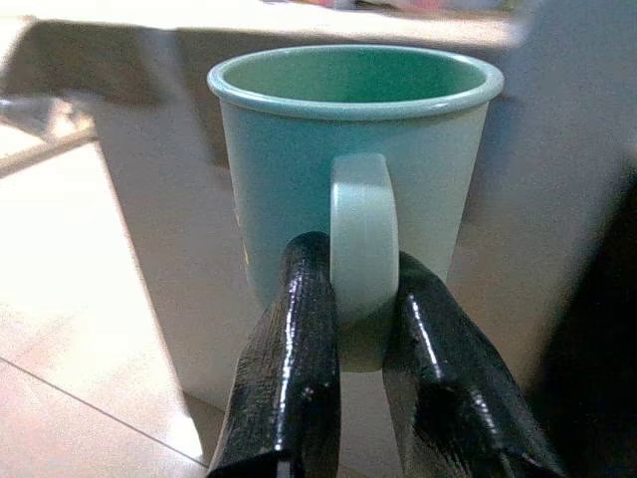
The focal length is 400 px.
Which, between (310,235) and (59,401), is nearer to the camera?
(310,235)

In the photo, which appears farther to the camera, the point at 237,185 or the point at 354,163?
the point at 237,185

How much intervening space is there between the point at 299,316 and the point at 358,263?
0.01m

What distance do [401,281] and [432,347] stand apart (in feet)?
0.05

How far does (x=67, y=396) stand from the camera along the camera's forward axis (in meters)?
0.91

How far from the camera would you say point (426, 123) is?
0.300 feet

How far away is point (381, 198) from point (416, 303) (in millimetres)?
21

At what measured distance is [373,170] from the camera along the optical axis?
85mm

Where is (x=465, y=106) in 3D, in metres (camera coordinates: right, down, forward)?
(0.034, -0.030, 0.095)

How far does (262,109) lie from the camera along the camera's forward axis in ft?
0.31

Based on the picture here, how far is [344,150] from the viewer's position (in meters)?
0.09

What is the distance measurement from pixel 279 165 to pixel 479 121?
5.4cm

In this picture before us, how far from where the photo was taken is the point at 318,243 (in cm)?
9.0

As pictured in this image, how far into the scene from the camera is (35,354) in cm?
101.4

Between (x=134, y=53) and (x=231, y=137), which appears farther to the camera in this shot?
(x=134, y=53)

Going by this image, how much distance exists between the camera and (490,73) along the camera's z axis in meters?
0.12

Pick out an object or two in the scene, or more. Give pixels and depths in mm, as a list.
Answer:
- green mug (353, 169): 86 mm

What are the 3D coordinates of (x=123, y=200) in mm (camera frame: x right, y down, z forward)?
(-292, -49, 604)
